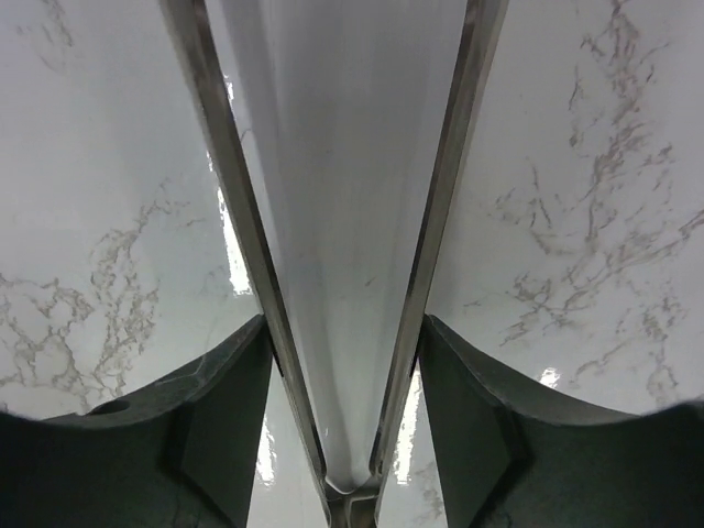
| more distant of the spot at pixel (351, 211) / the spot at pixel (331, 486) | the spot at pixel (331, 486) |
| deeper object, the spot at pixel (149, 397) vs the spot at pixel (238, 289) | the spot at pixel (238, 289) |
| range to the spot at pixel (122, 46) | 11.6 cm |
| sensor-to-spot at pixel (596, 34) distance | 11.3 cm |
